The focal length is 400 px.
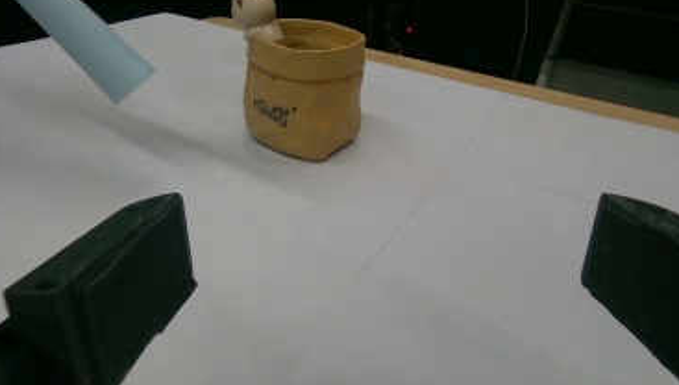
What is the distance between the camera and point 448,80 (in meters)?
0.418

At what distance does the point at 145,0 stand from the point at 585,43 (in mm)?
1435

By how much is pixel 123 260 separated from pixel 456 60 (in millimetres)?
1840

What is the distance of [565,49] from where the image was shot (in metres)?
1.463

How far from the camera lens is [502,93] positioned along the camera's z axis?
1.285ft

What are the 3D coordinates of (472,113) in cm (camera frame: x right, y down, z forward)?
(11.7, -6.9, 35.1)

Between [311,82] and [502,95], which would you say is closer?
[311,82]

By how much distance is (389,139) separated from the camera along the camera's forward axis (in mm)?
308

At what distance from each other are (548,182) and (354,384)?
0.193 m

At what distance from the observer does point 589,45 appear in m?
1.419

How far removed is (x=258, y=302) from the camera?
182mm

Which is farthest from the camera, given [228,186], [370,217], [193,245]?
[228,186]

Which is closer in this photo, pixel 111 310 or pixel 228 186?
pixel 111 310

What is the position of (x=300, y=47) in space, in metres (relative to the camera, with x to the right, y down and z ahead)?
(-0.028, -0.105, 0.293)

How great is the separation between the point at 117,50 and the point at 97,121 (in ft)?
0.381

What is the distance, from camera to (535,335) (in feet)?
0.555

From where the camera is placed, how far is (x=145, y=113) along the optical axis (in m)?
0.335

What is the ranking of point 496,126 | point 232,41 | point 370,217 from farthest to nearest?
point 232,41 > point 496,126 > point 370,217

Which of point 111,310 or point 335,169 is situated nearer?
point 111,310

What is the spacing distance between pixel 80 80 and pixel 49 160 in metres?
0.150

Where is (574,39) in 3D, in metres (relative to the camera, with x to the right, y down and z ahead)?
(0.859, -0.557, 1.436)

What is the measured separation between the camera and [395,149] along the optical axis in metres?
0.298

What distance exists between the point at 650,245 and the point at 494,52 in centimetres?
172.8
